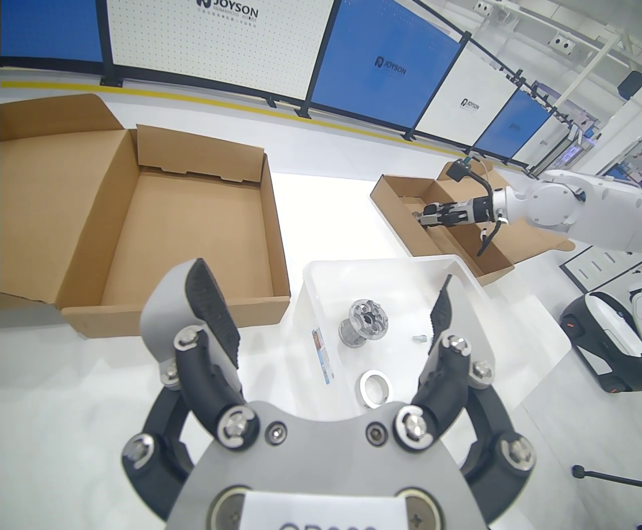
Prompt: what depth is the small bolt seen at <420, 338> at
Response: Its depth is about 0.40 m.

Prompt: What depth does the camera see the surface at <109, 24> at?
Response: 1.23 m.

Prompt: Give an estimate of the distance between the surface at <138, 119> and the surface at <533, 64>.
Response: Somewhere around 4.31 m.

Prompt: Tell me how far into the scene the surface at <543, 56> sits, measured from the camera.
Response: Looks like 2.58 m.

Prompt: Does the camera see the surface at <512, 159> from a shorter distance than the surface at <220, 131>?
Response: No

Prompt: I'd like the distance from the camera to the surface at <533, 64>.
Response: 2.65 m.

